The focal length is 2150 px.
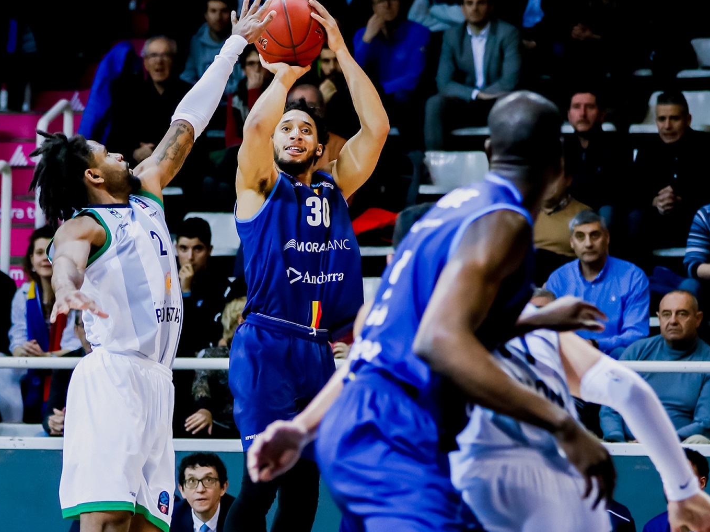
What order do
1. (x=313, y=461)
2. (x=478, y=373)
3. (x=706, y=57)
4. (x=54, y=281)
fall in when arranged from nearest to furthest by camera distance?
(x=478, y=373) → (x=54, y=281) → (x=313, y=461) → (x=706, y=57)

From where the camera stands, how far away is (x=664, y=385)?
1268 cm

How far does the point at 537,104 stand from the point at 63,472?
419 centimetres

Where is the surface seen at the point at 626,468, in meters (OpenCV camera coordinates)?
(1.53, 1.14, 12.12)

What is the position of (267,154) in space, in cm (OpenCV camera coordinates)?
(-39, -49, 949)

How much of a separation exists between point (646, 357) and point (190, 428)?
9.15ft

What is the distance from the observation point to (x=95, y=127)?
17.4 m

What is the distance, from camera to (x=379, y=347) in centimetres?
495

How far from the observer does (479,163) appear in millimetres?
17624

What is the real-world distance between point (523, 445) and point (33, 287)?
10.3m

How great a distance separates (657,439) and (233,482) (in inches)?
308

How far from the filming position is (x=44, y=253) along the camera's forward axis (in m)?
14.7

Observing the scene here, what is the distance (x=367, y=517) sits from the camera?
4.77 meters

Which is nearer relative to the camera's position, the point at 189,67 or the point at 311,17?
the point at 311,17

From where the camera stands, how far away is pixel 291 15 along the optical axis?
10533 millimetres

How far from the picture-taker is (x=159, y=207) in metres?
9.55

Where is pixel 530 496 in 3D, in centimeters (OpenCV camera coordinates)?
(38, 51, 471)

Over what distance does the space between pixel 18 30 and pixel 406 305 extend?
1647cm

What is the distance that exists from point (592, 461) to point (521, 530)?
397mm

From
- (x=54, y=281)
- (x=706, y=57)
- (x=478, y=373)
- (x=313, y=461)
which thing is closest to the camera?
(x=478, y=373)

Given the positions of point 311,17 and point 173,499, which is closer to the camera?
point 173,499

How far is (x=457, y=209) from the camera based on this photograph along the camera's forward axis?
4871 mm

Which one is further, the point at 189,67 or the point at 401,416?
the point at 189,67
